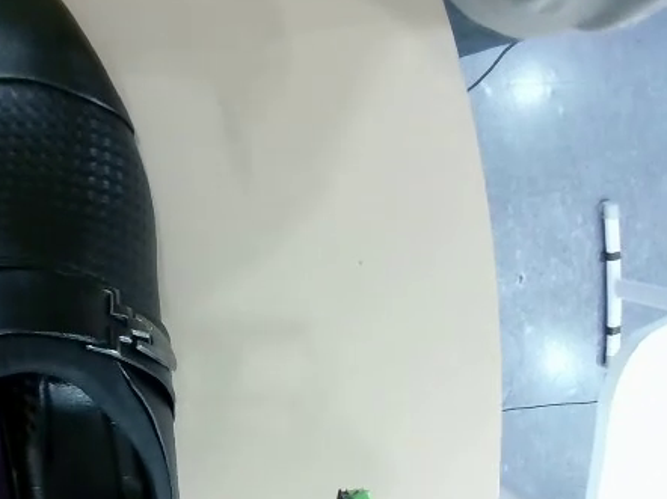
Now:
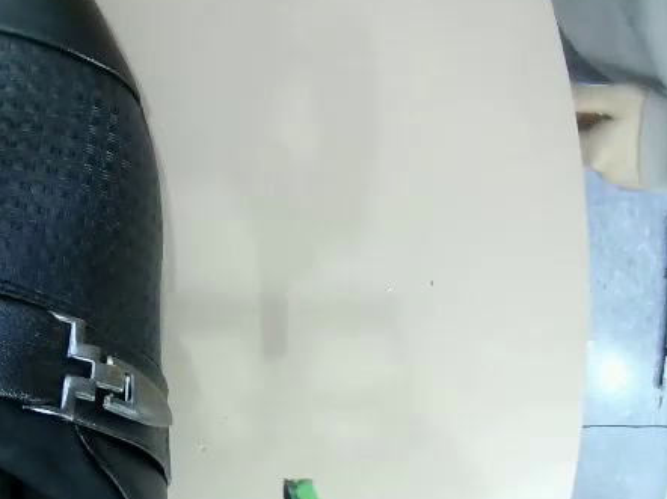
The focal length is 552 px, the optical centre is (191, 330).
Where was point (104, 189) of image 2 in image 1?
[118, 198]
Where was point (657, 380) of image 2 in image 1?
[600, 358]
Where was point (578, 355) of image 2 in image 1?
[488, 314]
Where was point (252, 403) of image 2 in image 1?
[226, 364]
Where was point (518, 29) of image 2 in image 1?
[423, 58]
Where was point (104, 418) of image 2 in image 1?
[137, 357]
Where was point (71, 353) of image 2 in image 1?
[112, 311]
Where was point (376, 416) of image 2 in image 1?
[324, 370]
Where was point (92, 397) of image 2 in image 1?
[130, 340]
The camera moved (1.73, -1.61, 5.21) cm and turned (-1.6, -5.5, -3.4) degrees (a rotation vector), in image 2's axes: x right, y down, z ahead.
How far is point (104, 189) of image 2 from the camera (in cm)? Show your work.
Same point in image 1: (118, 198)
Lens distortion: small
Without the rotation = (118, 198) rotated by (1.6, 5.5, 3.4) degrees = (179, 180)
Parallax in x = 179 - 104 = 75 px
Pixels from centre = 179 - 191 = -12 px
Depth = (focal length × move right - pixels from centre × move ahead) / parallax = (552 × 1.73 - (-12) × 5.21) / 75 = (954.96 - (-62.52)) / 75 = 1017.48 / 75 = 13.6 cm
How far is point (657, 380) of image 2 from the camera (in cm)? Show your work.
Same point in image 1: (600, 358)
Lens distortion: too large to triangulate
Depth ≈ 114.1 cm
